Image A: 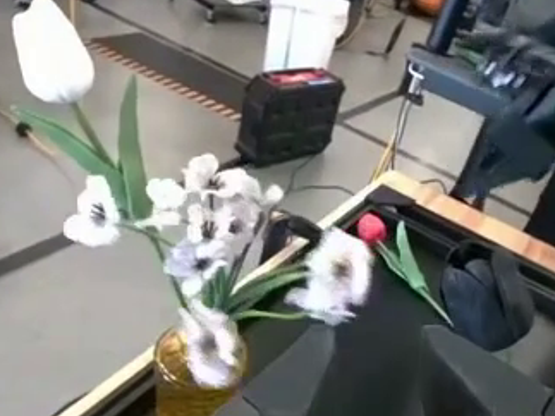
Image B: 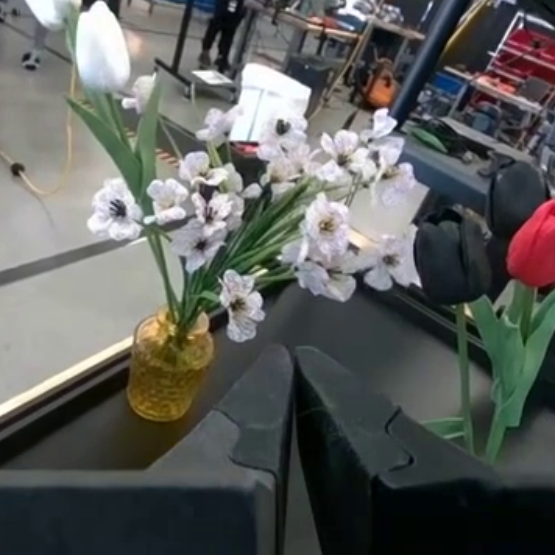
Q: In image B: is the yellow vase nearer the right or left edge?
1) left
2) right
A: 1
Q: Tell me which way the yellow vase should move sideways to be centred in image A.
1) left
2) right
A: 2
